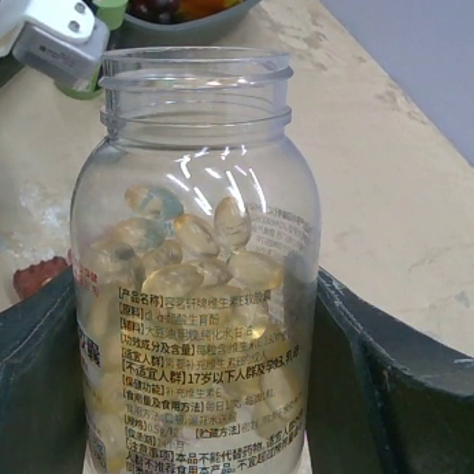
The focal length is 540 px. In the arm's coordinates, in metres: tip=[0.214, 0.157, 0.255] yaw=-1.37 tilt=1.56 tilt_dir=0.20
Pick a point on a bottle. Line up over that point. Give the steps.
Bottle: pixel (196, 207)
Spot straight below the gripper: (71, 471)
Offset right in the picture ≈ -0.018 m (measured in the arm's xy plane; from this camera angle, the point appears right of the landing spot)
Offset up in the picture ≈ -0.026 m (measured in the arm's xy plane; from this camera angle, the point appears above the landing spot)
Picture right, in the arm's axes = (cos(yaw), sin(yaw)) = (cos(-1.37), sin(-1.37)) = (0.199, -0.980)
Picture up, in the arm's axes = (-sin(yaw), cos(yaw)) = (0.980, 0.199)
Move = offset right * picture right + offset up * picture up = -0.018 * (0.199, -0.980) + (-0.026) * (0.980, 0.199) = (-0.029, 0.012) m
Target = tip + move = (0.214, 0.157) + (-0.029, 0.012) = (0.185, 0.169) m
Distance to move = sqrt((-0.029)^2 + 0.012^2) = 0.031 m
Already lined up (within 0.02 m)? 0.031 >= 0.02, so no
